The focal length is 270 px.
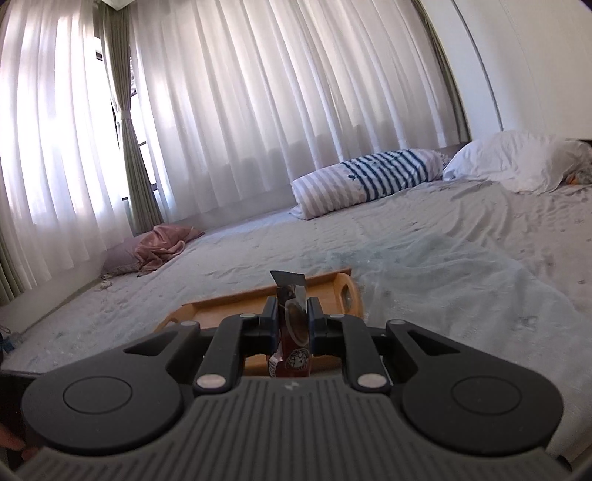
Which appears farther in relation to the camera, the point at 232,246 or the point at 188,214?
the point at 188,214

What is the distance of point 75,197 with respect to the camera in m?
1.15

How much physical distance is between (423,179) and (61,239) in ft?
6.16

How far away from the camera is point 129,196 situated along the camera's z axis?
162.3 centimetres

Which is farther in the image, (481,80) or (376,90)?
(376,90)

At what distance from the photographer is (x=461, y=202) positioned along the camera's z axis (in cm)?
80.6

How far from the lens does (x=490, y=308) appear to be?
29.1cm

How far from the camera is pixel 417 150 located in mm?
1399

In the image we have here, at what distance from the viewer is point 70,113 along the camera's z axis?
1113mm

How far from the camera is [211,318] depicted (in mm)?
519

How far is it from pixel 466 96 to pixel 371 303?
65.55 inches

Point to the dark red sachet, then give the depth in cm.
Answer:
(292, 333), 12.8 cm

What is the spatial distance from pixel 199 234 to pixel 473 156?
5.541 ft

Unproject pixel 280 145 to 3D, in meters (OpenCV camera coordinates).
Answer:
(-0.080, -0.586, 1.738)

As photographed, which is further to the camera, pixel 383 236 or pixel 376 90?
pixel 376 90

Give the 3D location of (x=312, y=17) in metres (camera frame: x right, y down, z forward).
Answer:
(0.138, -1.538, 1.499)

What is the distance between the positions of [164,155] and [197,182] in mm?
325

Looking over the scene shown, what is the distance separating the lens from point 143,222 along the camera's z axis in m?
1.69
